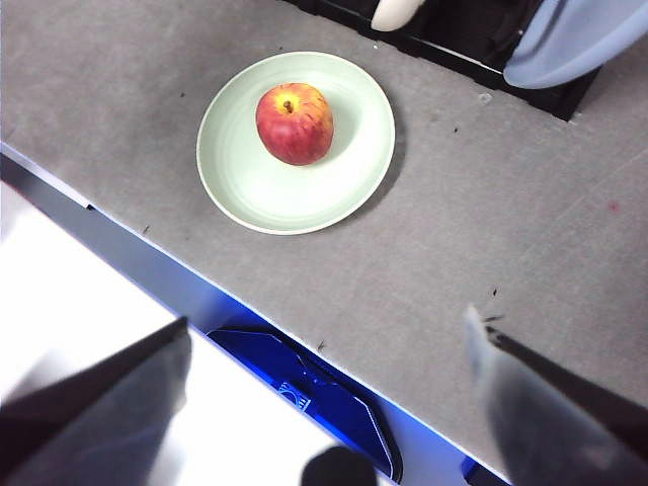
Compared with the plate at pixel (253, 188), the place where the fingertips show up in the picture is lower.
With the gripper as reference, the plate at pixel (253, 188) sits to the left.
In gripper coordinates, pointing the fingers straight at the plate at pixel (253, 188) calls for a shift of 0.08 m to the left and 0.04 m down.
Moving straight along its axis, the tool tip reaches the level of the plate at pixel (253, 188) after 0.33 m.
